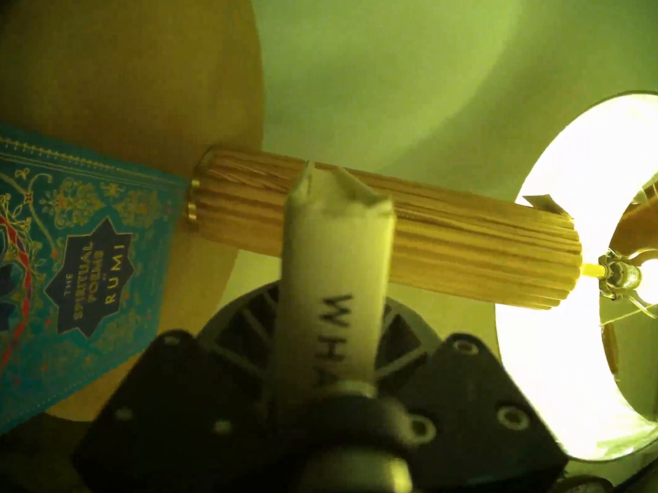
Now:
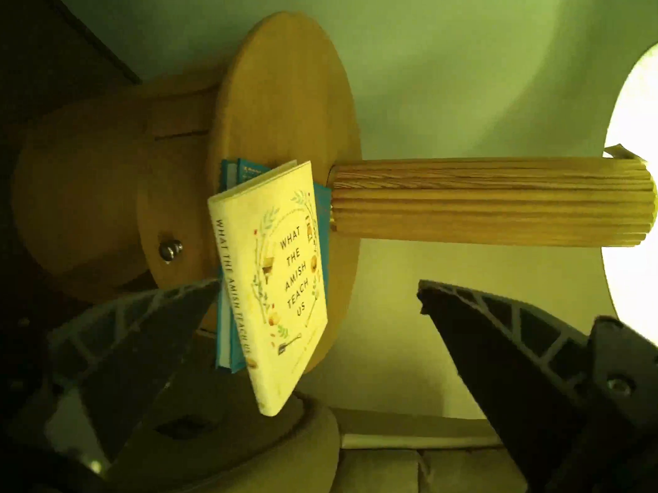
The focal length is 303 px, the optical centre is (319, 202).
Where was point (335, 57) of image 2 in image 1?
[247, 15]
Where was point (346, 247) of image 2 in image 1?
[213, 256]
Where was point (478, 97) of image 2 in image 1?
[401, 114]
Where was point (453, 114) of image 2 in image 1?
[372, 126]
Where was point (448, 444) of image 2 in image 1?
hidden
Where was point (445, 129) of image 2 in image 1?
[362, 140]
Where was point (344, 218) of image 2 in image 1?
[211, 217]
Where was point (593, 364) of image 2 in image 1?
on the gripper
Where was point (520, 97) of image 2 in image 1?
[443, 123]
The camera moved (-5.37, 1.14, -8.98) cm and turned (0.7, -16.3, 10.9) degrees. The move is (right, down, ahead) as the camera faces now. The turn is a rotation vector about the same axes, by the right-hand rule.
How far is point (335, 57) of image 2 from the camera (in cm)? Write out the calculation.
Match in image 1: (247, 15)
Lens distortion: too large to triangulate
Depth ≈ 47.5 cm
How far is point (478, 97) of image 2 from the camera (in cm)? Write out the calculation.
Match in image 1: (401, 114)
Lens distortion: too large to triangulate
Depth ≈ 67.3 cm
